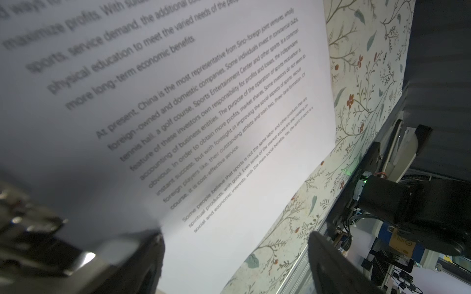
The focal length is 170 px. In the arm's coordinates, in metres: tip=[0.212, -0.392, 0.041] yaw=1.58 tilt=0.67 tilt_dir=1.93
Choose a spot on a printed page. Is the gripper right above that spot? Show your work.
Printed page: pixel (167, 119)
Where the gripper would land: (212, 218)
Offset right in the image ≈ -0.023 m
Offset up in the image ≈ 0.064 m
Image right, in the arm's axes = (cos(yaw), sin(yaw)) = (cos(1.58), sin(1.58)) = (-0.009, 1.000)
Image up, in the arm's axes = (-sin(yaw), cos(yaw)) = (-1.000, -0.009)
Move = offset right * image right + offset up * image up = -0.023 * (-0.009, 1.000) + 0.064 * (-1.000, -0.009) = (-0.064, -0.024) m
New position = tip + move = (0.212, -0.392) + (-0.064, -0.024) = (0.148, -0.416) m
Length of the move = sqrt((-0.064)^2 + (-0.024)^2) = 0.068 m
Lined up (within 0.02 m)? 0.068 >= 0.02, so no
